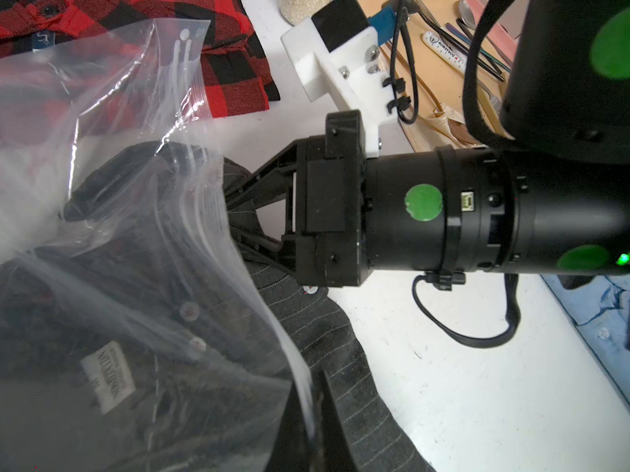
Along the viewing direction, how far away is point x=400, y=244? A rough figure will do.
11 cm.
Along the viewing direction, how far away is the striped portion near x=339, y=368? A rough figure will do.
19 cm.
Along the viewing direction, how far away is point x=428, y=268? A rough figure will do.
12 cm.
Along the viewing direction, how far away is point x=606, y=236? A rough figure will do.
9 cm.
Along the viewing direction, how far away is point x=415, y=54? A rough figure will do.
37 cm.
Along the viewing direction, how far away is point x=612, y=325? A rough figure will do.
29 cm.
